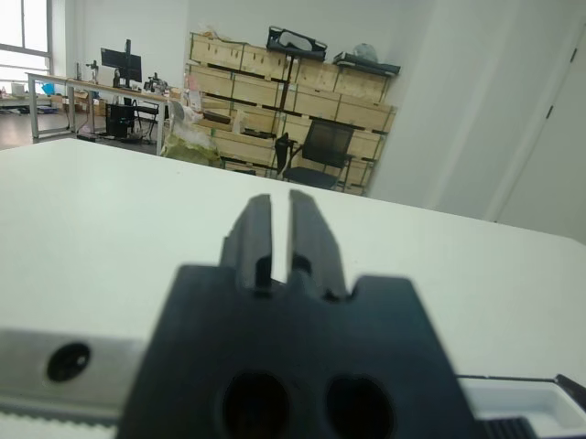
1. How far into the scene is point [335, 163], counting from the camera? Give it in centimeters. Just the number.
252.0
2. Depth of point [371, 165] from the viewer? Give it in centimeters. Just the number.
275.6
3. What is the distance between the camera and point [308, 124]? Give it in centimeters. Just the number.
268.9
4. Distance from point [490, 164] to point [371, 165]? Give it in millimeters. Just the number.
997
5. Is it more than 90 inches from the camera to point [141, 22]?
yes
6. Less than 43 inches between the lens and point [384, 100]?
no
